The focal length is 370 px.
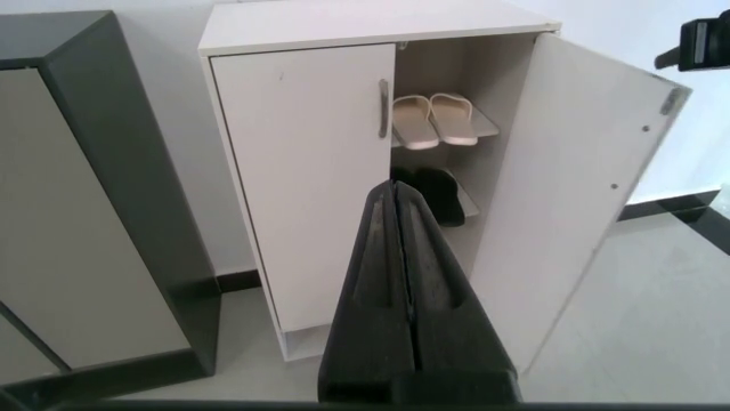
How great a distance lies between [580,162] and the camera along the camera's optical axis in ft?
1.93

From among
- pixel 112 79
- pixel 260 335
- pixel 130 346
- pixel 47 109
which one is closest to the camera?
pixel 47 109

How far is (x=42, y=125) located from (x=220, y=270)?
0.70m

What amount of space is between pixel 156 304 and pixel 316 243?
33.5 centimetres

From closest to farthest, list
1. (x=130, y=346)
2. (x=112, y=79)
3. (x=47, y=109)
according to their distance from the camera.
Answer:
(x=47, y=109) < (x=112, y=79) < (x=130, y=346)

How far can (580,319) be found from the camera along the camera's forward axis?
1.10 metres

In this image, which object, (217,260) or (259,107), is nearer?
(259,107)

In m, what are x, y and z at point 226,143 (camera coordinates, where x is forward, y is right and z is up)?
(0.549, -0.194, 0.097)

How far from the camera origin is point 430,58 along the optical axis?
2.819 ft

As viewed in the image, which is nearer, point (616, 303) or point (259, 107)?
point (259, 107)

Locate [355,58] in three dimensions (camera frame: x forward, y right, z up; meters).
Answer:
(0.524, -0.007, 0.210)

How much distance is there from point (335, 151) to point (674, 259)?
130.1cm

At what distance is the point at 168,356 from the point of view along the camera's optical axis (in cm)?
86.4

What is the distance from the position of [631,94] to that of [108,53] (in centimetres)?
79.4

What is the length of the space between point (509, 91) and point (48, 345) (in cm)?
102.8

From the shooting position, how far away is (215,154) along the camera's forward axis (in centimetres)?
89.1

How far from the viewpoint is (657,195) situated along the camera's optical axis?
55.32 inches

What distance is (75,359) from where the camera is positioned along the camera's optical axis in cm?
80.3

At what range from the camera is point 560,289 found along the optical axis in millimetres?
687

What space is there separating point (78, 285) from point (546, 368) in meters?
1.09

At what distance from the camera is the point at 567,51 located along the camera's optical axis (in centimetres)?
56.0

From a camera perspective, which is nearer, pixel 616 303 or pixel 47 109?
pixel 47 109

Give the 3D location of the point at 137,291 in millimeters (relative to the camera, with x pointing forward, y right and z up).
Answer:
(708, -417, -152)
